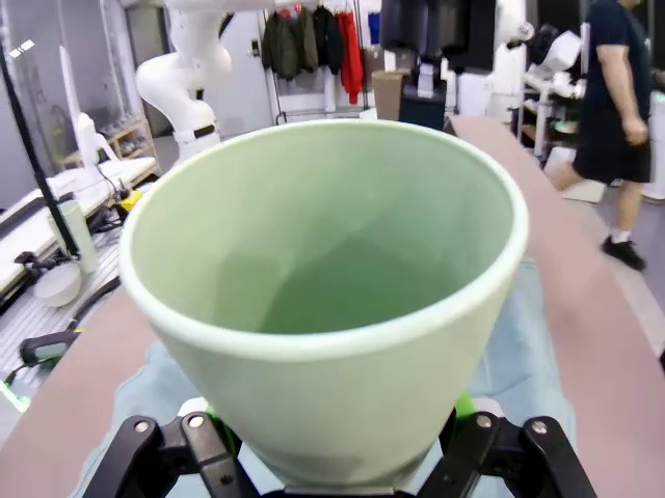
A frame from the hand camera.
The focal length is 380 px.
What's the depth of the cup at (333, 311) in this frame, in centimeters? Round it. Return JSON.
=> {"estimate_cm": 14}
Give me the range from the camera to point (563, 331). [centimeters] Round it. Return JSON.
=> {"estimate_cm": 30}
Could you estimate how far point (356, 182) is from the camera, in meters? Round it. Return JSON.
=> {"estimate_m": 0.11}
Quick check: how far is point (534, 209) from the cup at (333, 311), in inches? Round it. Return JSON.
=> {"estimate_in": 18}
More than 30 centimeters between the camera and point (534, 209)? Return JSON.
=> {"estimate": true}
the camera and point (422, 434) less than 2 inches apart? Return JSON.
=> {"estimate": false}
